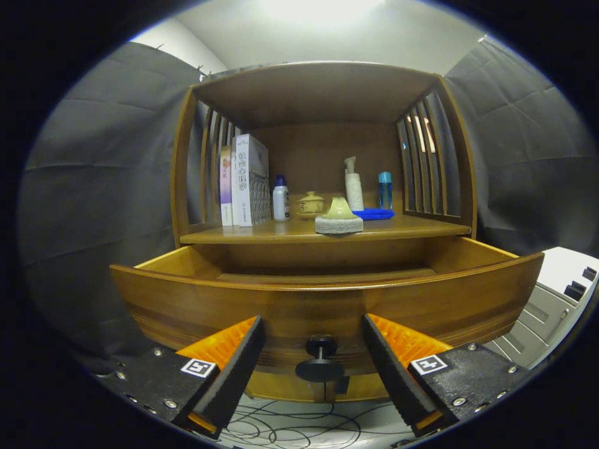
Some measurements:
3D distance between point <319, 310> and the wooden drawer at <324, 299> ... 1.1cm
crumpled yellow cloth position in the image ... Not visible
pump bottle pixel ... <353, 186>
